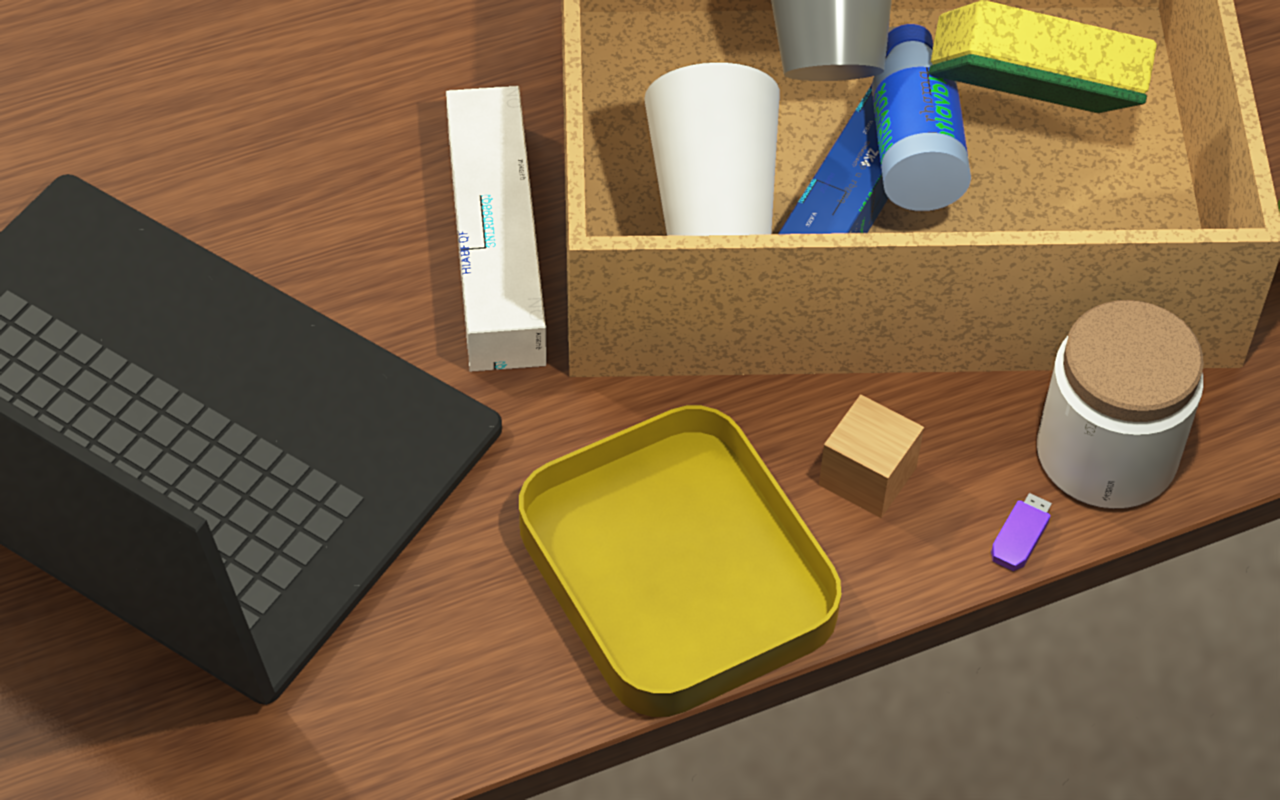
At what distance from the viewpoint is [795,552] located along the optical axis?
153.9cm

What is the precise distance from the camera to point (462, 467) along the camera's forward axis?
1.56 metres

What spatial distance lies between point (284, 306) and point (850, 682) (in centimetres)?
79.9

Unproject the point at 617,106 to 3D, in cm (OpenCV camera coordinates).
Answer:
(-1.4, -18.6, 173.0)

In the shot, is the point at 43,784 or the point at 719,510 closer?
the point at 43,784

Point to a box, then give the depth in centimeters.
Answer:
(495,230), 162.3 centimeters

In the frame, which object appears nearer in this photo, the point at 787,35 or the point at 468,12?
the point at 787,35

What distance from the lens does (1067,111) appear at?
173.5cm

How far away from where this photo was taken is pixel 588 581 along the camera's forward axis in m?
1.52

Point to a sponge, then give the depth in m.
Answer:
(1042, 57), 1.563 m

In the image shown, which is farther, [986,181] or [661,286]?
[986,181]

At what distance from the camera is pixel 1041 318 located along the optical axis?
1.58 metres

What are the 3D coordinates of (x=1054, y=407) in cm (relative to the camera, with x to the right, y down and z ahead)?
(23.2, 0.4, 153.0)

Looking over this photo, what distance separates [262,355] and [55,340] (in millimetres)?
122

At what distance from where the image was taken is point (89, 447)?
1560mm

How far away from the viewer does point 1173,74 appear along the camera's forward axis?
1749 millimetres

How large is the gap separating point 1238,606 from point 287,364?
1.03 meters

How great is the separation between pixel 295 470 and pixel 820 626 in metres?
0.31

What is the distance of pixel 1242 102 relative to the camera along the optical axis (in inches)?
62.44
